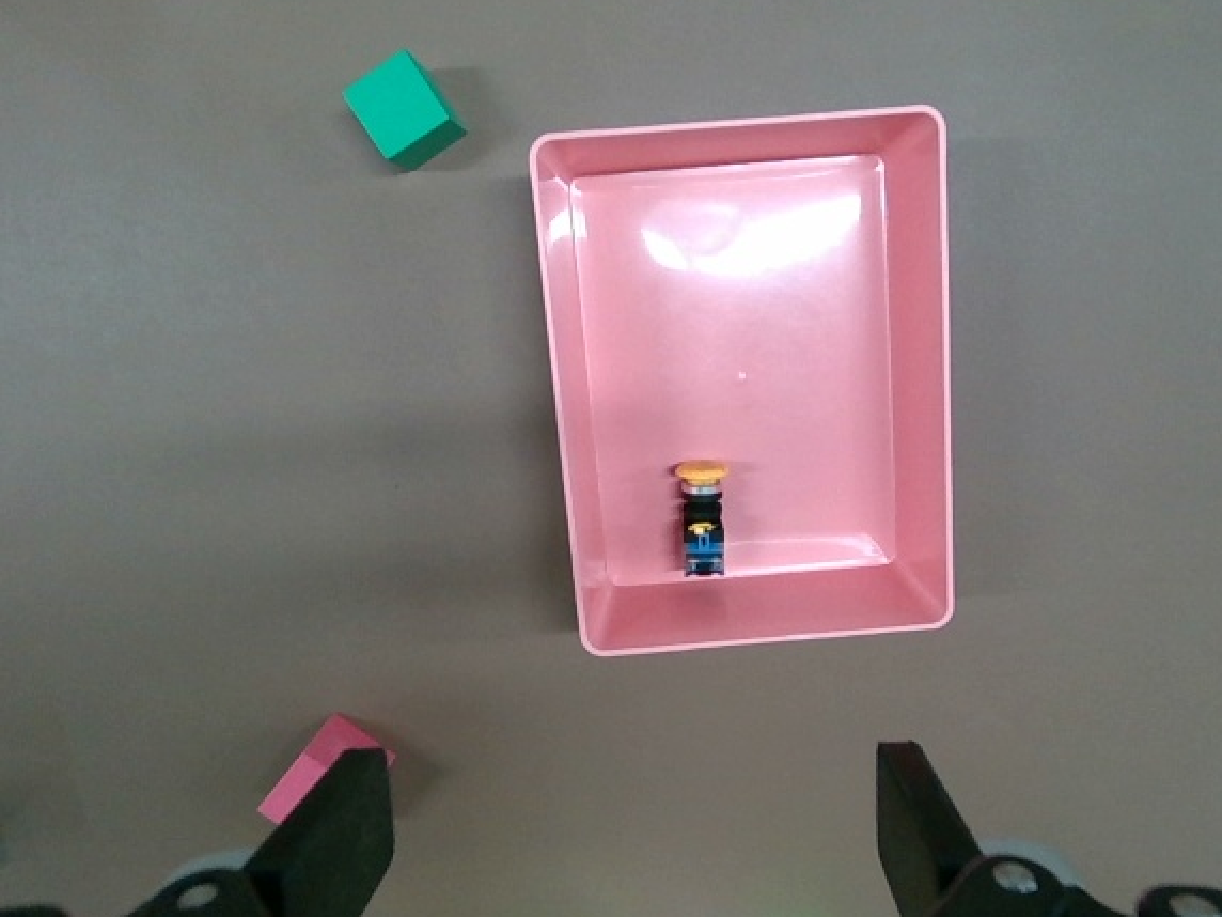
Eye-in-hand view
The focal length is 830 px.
What distance separates the green cube at (396,99) from the camera? [cm]
The camera is 50.9 cm from the green cube at (396,99).
Compared to 9 cm, is the green cube at (396,99) wider? Yes or no?
No
